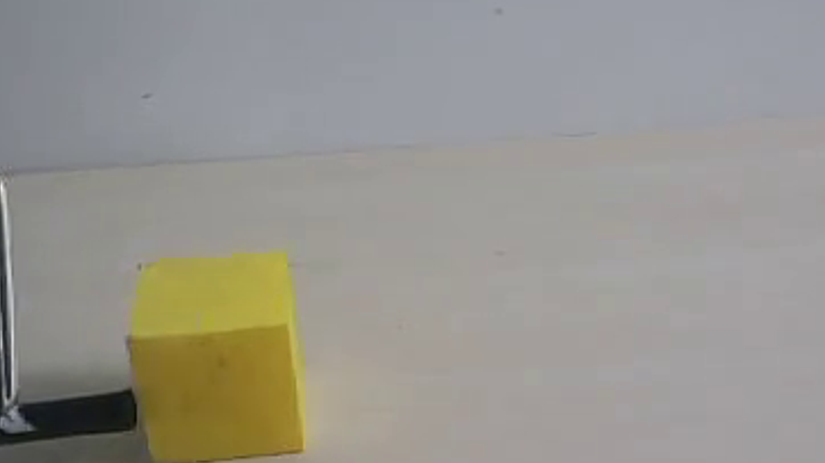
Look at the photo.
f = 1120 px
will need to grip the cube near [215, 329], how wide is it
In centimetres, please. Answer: about 5.9 cm
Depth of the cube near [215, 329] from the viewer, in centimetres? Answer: about 39.8 cm
